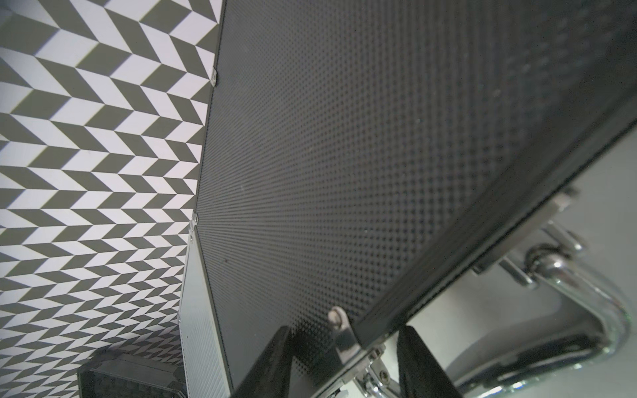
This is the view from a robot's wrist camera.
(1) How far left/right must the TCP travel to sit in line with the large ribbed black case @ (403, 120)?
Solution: 2.1 cm right.
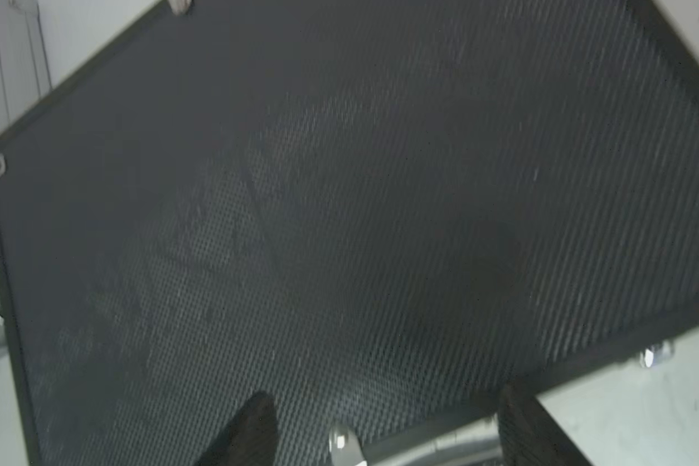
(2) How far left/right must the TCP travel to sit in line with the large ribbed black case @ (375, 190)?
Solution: 1.1 cm right.
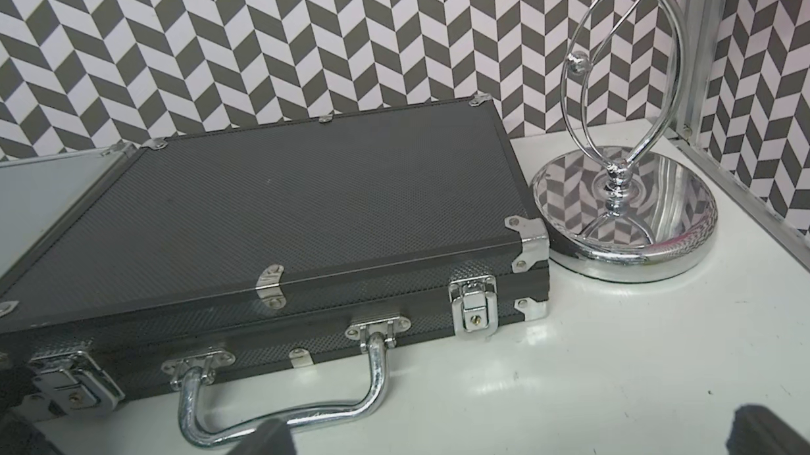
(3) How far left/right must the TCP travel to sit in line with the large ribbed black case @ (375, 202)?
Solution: 6.3 cm left.
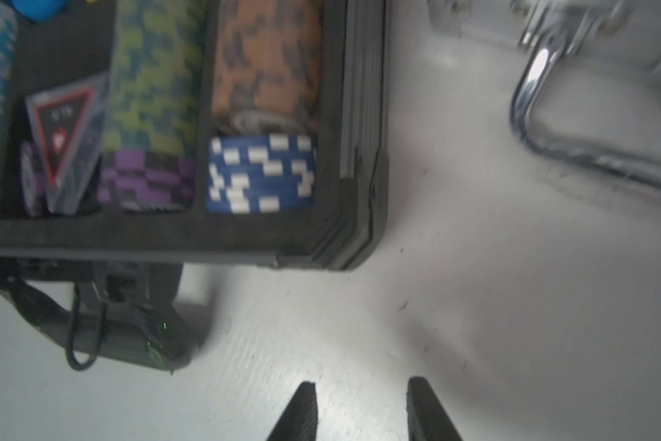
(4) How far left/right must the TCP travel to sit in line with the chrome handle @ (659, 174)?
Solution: 11.0 cm right.
